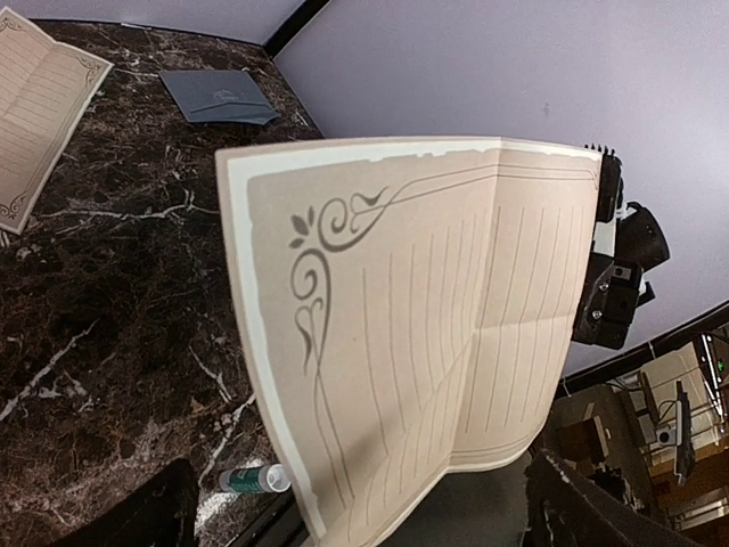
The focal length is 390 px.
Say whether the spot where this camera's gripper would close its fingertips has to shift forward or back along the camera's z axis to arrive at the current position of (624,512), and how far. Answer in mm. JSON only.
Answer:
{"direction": "back", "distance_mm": 37}

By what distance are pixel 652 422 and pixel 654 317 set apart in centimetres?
25.0

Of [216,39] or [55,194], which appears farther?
[216,39]

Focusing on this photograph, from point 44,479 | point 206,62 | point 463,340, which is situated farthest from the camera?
point 206,62

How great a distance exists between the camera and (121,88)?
431mm

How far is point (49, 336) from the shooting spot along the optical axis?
10.35 inches

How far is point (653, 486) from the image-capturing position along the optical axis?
13.029 ft

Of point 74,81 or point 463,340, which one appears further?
point 74,81

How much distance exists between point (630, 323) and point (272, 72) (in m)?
0.787

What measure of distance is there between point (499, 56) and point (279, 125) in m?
0.435

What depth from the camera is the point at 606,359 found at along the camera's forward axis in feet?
2.235

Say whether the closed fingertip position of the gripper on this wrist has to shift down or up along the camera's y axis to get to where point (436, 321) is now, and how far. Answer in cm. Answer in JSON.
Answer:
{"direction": "up", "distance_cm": 3.6}

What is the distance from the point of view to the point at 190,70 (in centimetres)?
55.6

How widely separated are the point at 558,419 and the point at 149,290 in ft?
12.368

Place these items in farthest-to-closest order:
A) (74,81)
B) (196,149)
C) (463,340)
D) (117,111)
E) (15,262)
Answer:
(196,149) → (117,111) → (74,81) → (15,262) → (463,340)

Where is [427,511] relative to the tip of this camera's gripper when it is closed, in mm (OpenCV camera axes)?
(104, 291, 403)

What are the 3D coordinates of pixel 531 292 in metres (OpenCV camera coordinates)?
(0.091, 0.009, 0.189)

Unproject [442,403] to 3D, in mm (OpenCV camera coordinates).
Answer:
(41, 61, 175)

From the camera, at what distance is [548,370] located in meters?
0.202

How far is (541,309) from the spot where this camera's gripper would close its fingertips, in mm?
143

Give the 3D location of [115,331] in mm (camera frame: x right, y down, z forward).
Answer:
(-222, 52, 315)

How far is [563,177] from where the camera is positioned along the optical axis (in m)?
0.179

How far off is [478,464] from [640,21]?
0.761 metres

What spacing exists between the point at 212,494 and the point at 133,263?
241 mm

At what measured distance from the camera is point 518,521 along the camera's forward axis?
2.152 feet

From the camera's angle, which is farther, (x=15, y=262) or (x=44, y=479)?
(x=15, y=262)

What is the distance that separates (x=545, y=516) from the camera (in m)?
0.080
